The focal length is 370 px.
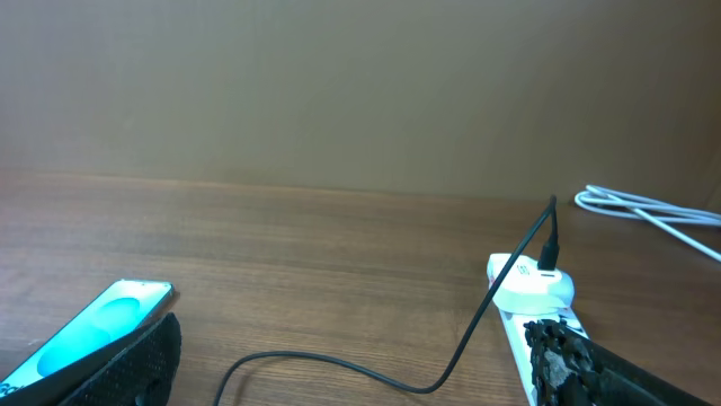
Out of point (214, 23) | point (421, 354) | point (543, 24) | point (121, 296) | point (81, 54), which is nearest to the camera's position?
point (421, 354)

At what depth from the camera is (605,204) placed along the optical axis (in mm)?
593

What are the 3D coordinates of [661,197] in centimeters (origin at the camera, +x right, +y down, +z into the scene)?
(50.8, -0.7, 60.3)

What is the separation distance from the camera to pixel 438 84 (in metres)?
0.56

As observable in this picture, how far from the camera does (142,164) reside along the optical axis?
665 mm

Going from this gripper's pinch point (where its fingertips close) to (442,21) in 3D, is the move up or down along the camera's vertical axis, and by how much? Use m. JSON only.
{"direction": "up", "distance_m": 0.292}

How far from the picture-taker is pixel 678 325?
1.179 ft

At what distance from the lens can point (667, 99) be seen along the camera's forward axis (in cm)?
53.7

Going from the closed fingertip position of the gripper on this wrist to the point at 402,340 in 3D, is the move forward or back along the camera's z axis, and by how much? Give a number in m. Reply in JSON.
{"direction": "forward", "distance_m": 0.240}

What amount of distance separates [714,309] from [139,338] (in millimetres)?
529

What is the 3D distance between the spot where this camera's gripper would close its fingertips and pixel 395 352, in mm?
249

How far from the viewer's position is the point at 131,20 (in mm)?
560

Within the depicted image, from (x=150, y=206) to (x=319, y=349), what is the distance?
39.8 cm

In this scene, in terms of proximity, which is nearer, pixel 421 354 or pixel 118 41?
pixel 421 354

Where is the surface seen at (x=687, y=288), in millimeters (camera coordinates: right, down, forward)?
(378, 99, 414)

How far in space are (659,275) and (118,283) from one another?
24.24 inches

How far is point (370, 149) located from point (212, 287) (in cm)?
33.5

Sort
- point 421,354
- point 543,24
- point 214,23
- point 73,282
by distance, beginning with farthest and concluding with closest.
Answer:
point 214,23, point 543,24, point 73,282, point 421,354

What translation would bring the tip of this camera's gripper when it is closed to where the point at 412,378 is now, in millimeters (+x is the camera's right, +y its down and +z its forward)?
(46, 110, 203)

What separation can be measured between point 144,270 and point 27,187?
388mm

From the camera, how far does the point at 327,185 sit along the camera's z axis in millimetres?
650

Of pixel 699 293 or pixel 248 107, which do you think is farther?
pixel 248 107

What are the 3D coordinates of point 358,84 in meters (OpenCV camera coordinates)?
(0.003, -0.183, 0.569)

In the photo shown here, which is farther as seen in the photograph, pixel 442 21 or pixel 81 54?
pixel 81 54

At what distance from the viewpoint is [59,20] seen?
22.44 inches

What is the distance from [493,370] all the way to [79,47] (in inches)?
29.19

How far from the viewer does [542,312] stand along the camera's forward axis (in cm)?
32.9
